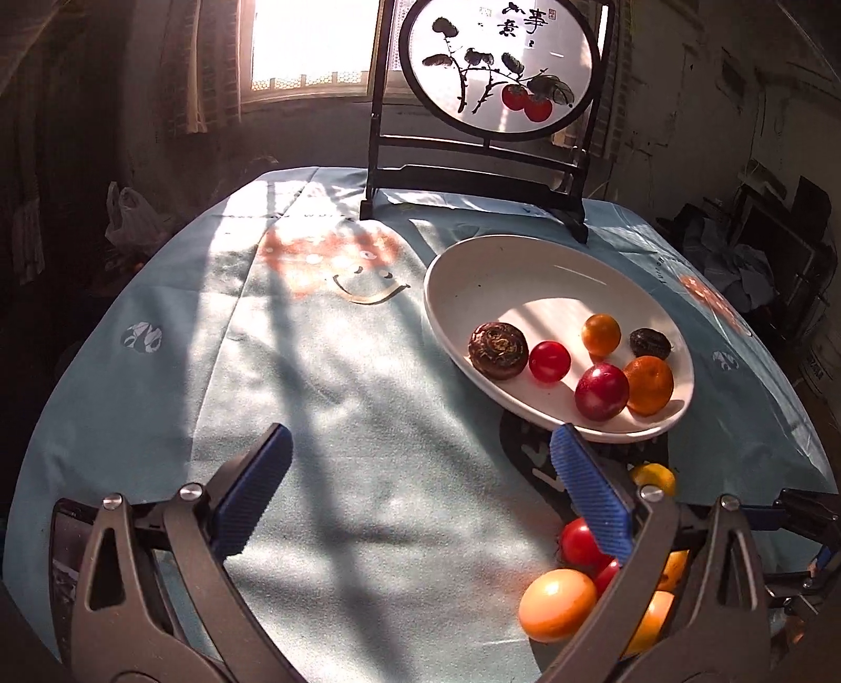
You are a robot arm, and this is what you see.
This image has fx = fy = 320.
From the viewpoint of someone looking out from the camera, is the red apple at <603, 390> on their left or right? Format: JSON
=> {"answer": "right"}
Nudging the red apple at <603, 390> so it sits further from the image's vertical centre line means moving it which way, left or right? Format: JSON
=> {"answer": "right"}
